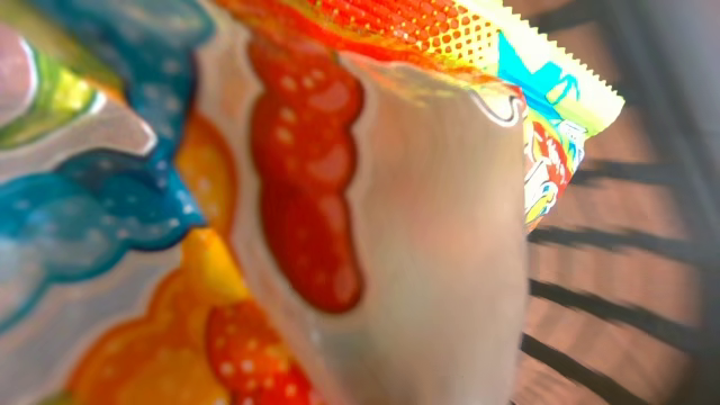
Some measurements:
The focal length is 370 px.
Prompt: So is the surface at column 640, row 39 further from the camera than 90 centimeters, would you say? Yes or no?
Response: no

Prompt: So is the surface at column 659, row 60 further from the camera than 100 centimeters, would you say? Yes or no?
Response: no

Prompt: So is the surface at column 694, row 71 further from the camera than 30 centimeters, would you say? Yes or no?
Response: yes

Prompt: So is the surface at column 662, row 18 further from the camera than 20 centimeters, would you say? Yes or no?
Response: yes

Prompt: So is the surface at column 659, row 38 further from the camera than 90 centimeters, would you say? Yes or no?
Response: no

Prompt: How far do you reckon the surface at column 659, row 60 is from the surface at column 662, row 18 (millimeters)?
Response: approximately 44 millimeters

